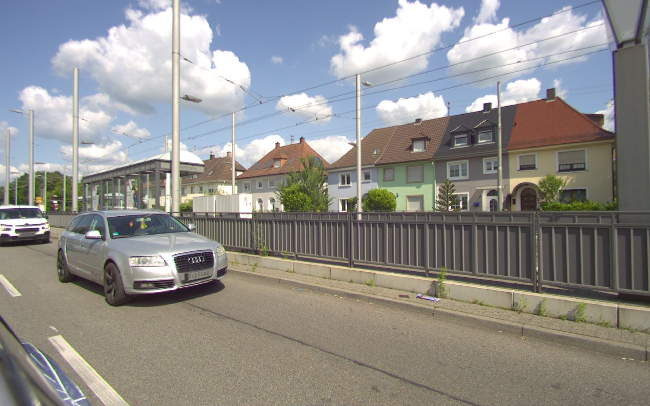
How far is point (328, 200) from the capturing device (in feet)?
130

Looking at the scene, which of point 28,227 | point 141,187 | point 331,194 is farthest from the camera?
point 331,194

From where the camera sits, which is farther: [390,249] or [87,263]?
[87,263]

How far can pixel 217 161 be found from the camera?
62.0 m

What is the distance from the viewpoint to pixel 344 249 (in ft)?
20.1

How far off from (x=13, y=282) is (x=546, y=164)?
31.2m

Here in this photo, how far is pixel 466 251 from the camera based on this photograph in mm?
4680

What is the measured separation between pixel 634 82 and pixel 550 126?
1139 inches

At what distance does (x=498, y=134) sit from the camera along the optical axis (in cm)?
2507

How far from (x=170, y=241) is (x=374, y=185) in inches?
1228

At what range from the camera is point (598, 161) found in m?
24.3

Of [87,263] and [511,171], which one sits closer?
[87,263]

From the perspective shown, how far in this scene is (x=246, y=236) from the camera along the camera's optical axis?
8.09 m

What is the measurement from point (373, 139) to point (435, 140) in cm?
833

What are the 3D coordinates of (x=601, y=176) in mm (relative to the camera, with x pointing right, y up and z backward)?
(20176, 1743, -24195)

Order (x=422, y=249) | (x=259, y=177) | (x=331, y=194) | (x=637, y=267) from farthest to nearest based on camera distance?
(x=259, y=177)
(x=331, y=194)
(x=422, y=249)
(x=637, y=267)

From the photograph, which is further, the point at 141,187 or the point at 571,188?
the point at 571,188

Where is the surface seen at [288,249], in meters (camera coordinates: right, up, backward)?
(-0.64, -0.97, -7.01)

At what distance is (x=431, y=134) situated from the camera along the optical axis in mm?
35386

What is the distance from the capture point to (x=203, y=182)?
5645cm

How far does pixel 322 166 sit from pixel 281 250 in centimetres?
3329

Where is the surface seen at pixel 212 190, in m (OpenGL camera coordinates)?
(-17.66, 1.79, -55.56)

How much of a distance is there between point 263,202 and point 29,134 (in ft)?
86.3
